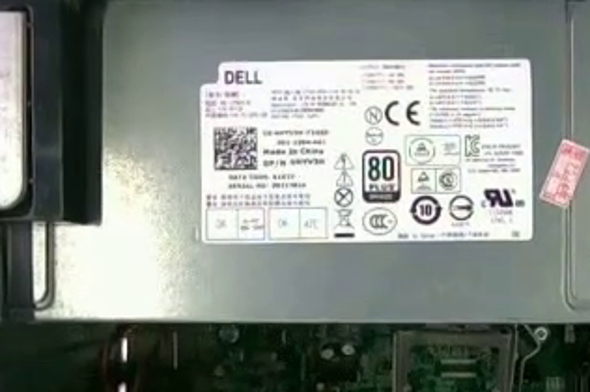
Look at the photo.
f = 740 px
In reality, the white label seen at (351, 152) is 4.2 cm wide.
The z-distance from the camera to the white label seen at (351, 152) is 17.3 cm.
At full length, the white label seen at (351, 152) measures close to 7.7 cm.
